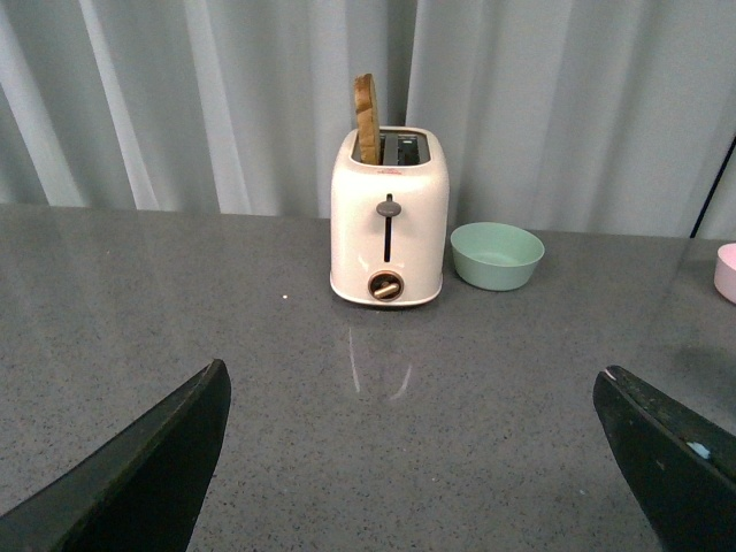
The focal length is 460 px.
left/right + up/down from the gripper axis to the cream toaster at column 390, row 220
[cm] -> right: 1.5 and down: 10.8
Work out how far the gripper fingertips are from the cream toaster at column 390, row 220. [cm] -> 37.3
